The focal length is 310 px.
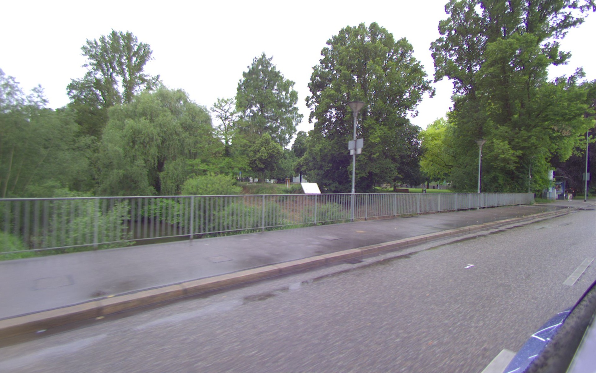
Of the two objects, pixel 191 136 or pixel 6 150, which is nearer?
pixel 6 150

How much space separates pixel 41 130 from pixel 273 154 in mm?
30308

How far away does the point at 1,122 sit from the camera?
2657cm

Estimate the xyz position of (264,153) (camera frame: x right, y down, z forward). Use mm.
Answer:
(-4732, -4568, 49576)

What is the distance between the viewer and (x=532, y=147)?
82.4 ft

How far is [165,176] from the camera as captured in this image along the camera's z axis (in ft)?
159

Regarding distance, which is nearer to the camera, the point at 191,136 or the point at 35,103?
the point at 35,103

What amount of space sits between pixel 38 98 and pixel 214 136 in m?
26.5

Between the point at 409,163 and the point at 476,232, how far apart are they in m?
42.2

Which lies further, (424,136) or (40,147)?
(424,136)

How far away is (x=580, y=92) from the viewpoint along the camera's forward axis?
2297 cm

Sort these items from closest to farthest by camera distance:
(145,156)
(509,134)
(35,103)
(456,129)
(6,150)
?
(509,134) < (35,103) < (6,150) < (456,129) < (145,156)

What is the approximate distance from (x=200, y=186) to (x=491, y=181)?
1143 inches

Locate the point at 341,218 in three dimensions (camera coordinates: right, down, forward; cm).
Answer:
(167, 119, 1075)

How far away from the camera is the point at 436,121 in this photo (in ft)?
177

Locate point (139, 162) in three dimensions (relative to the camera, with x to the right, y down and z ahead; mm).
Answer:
(-20885, -2692, 41562)

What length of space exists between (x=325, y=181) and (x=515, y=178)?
64.4 ft

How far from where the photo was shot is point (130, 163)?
46.4 metres

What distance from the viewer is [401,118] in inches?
1299

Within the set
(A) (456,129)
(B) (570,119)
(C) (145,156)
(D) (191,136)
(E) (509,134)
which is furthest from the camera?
(D) (191,136)

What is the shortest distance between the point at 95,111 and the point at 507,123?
74.8 metres

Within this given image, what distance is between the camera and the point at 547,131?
83.6 feet

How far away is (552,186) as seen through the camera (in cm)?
3373
